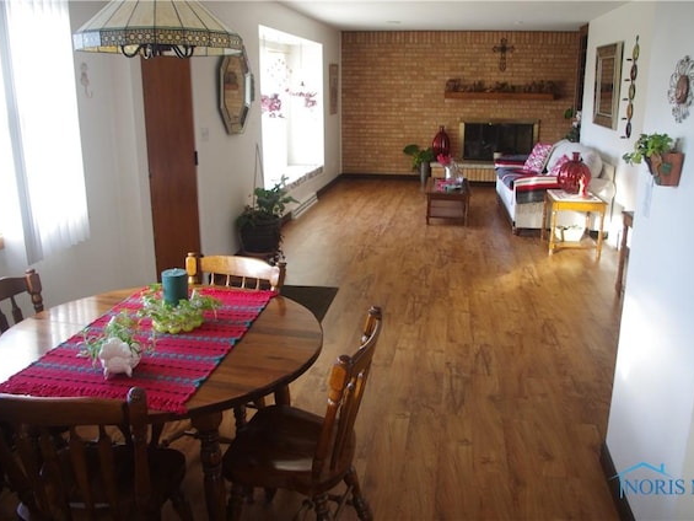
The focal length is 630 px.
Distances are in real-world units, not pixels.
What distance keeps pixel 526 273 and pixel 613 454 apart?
280 centimetres

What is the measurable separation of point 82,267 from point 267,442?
1751 millimetres

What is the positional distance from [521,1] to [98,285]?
187 inches

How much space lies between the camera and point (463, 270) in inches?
201

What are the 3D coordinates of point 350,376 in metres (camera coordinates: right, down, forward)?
(0.01, 0.29, 1.56)

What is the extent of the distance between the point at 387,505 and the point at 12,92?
2.18m

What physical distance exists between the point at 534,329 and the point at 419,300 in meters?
0.85

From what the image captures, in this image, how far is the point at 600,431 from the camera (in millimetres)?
2695

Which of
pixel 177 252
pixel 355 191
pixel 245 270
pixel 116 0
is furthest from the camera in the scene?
pixel 355 191

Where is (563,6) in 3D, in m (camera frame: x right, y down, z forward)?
(2.15, -2.52, 6.22)

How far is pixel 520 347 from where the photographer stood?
3589 mm

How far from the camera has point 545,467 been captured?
2.45m

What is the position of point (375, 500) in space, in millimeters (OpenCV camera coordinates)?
(102, 862, 2259)

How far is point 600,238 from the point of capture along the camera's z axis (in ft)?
18.2

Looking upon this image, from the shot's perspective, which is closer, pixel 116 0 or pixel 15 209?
pixel 116 0

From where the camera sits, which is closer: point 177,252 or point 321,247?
point 177,252

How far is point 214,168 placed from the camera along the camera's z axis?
472cm

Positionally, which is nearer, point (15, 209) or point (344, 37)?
point (15, 209)

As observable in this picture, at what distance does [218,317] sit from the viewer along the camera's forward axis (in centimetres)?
211

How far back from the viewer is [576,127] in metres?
8.04

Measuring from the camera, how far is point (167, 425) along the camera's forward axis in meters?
2.74

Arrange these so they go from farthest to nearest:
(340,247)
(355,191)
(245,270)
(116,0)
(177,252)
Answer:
(355,191), (340,247), (177,252), (245,270), (116,0)

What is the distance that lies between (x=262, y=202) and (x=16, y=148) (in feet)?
8.87
